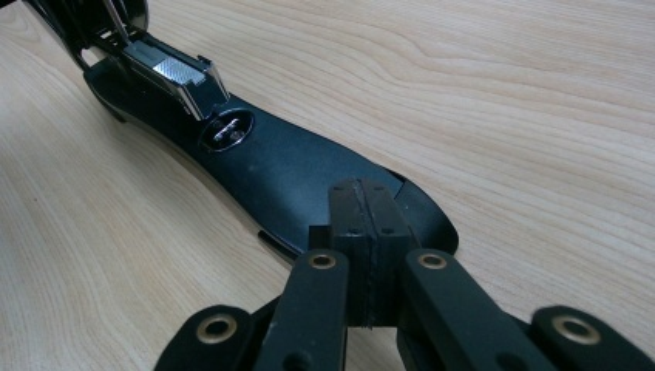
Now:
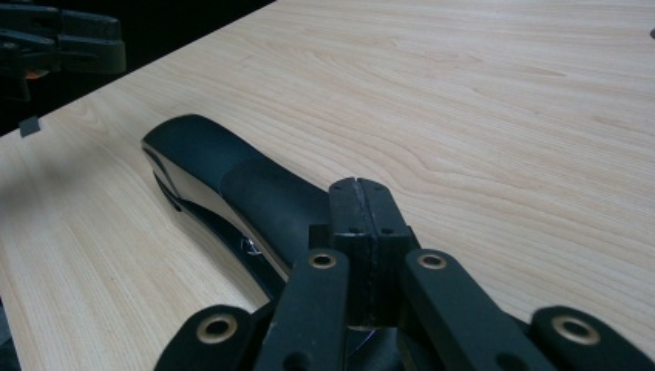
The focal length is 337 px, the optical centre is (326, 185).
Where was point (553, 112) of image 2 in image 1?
out of view
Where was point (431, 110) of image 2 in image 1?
out of view
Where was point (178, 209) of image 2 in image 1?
[121, 120]
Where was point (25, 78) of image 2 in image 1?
moved
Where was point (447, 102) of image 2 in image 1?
out of view
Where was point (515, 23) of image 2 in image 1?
out of view
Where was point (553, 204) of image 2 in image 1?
[589, 87]
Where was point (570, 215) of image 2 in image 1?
[612, 98]
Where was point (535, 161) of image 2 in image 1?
[564, 39]
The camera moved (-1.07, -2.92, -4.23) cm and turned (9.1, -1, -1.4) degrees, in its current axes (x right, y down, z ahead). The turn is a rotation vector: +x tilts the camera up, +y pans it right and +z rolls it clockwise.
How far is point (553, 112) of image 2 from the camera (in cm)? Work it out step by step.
In image 1: out of view, so can't triangulate
Depth by eye ≈ 25.7 cm
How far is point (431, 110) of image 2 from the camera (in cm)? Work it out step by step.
In image 1: out of view, so can't triangulate
Depth by eye ≈ 28.6 cm
